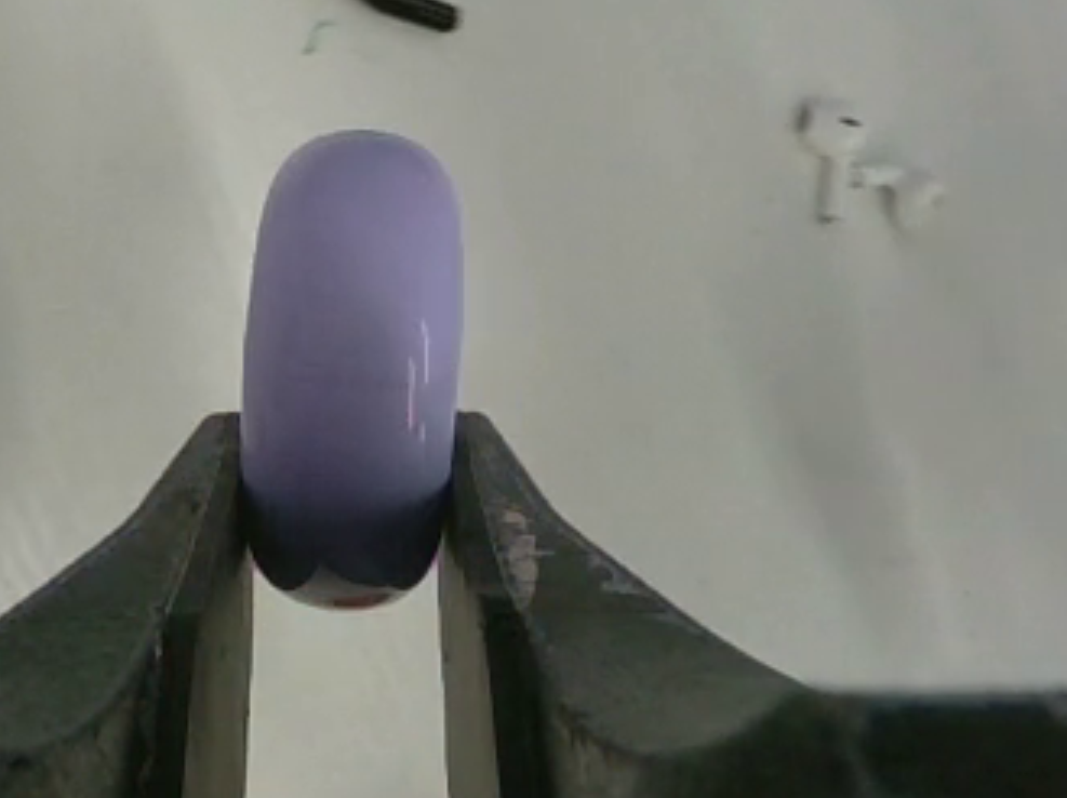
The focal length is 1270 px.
* **breadth of the lilac earbud:** 2cm
* **depth at the lilac earbud:** 11cm
* **length estimate for the lilac earbud:** 4cm
